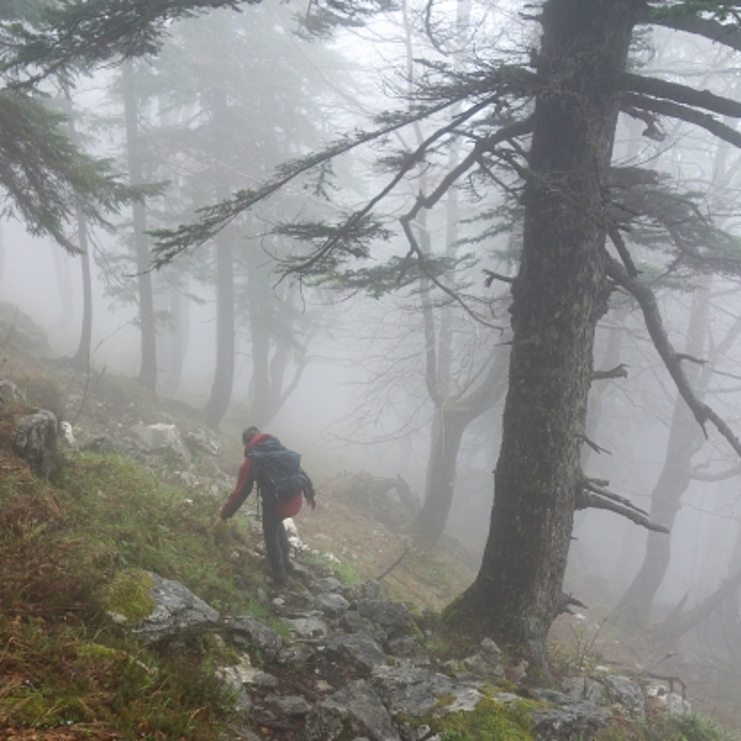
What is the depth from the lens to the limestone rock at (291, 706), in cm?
503.1
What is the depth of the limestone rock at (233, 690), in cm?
496.5
